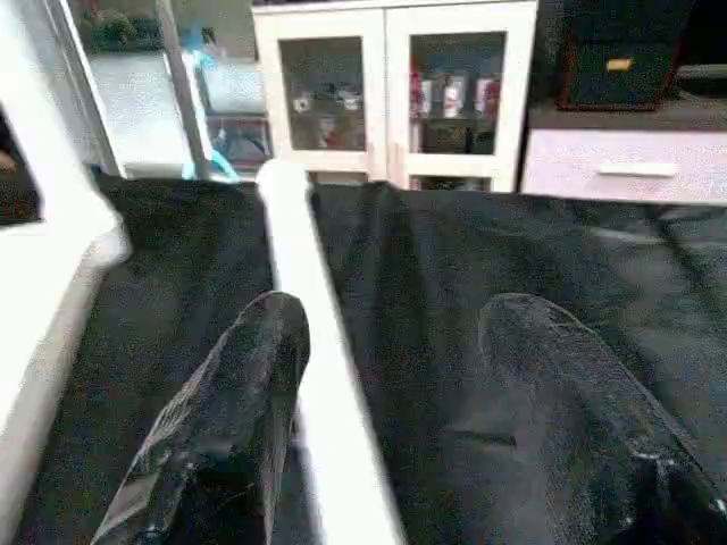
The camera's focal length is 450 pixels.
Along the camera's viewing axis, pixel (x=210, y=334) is 36 cm out.
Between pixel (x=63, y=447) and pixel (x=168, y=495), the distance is 27 cm.
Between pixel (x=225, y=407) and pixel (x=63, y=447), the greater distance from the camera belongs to pixel (x=63, y=447).
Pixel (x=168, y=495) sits 6 cm from the camera.
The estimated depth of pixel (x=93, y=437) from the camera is 27 cm.
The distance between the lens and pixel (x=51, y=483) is 25 cm.
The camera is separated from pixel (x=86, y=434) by 28 cm.
